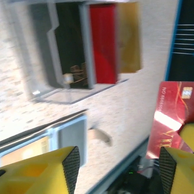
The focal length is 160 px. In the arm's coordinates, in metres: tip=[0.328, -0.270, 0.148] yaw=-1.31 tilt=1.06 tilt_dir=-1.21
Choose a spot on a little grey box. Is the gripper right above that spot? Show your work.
Little grey box: at (69, 48)
Going straight down, the gripper lands at: (3, 105)
Gap right in the picture ≈ 0.055 m
Gap up in the picture ≈ 0.052 m
Picture right, in the arm's axes = (cos(yaw), sin(yaw)) = (cos(-1.31), sin(-1.31)) = (0.258, -0.966)
Picture up, in the arm's axes = (-sin(yaw), cos(yaw)) = (0.966, 0.258)
Move = gap right × picture right + gap up × picture up = 0.055 × (0.258, -0.966) + 0.052 × (0.966, 0.258) = (0.064, -0.040) m
Goal = tip + move = (0.328, -0.270) + (0.064, -0.040) = (0.392, -0.310) m
Distance to move = √(0.064² + (-0.040)²) = 0.075 m
Lined up (within 0.02 m)? 0.075 ≥ 0.02, so no
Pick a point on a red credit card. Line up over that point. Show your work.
Red credit card: at (181, 115)
Going straight down, the gripper lands at: (3, 105)
Gap right in the picture ≈ 0.079 m
Gap up in the picture ≈ -0.004 m
Picture right, in the arm's axes = (cos(yaw), sin(yaw)) = (cos(-1.31), sin(-1.31)) = (0.258, -0.966)
Picture up, in the arm's axes = (-sin(yaw), cos(yaw)) = (0.966, 0.258)
Move = gap right × picture right + gap up × picture up = 0.079 × (0.258, -0.966) + (-0.004) × (0.966, 0.258) = (0.017, -0.077) m
Goal = tip + move = (0.328, -0.270) + (0.017, -0.077) = (0.345, -0.347) m
Distance to move = √(0.017² + (-0.077)²) = 0.079 m
Lined up before the move (within 0.02 m)? 0.079 ≥ 0.02, so no
